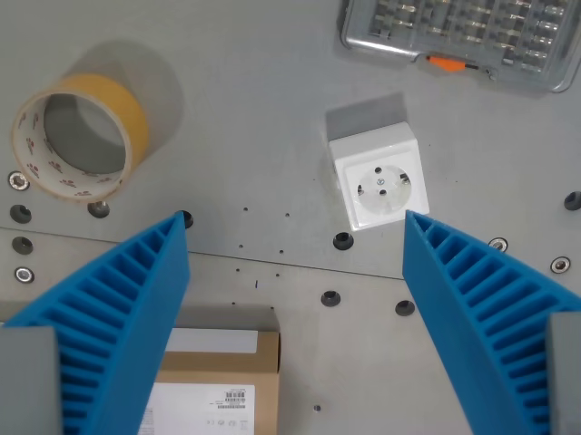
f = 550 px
Is distance camera to the cardboard box at (218, 385) smaller than 0.3 meters? -> no
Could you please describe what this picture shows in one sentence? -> The picture shows a grey work surface with holes in it, viewed between two blue ribbed gripper fingers, on which lie a roll of tape, a white electrical socket, a transparent plastic case and a cardboard box.
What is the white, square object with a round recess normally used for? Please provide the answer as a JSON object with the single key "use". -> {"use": "connecting the plugs of electrical devices to the power supply"}
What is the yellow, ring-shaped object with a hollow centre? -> It is a roll of adhesive tape.
What's the depth to the white socket at (379, 181)? -> It's 0.422 meters away.
Camera distance of pixel (47, 279)? -> Pixel (47, 279) sits about 0.496 meters away.
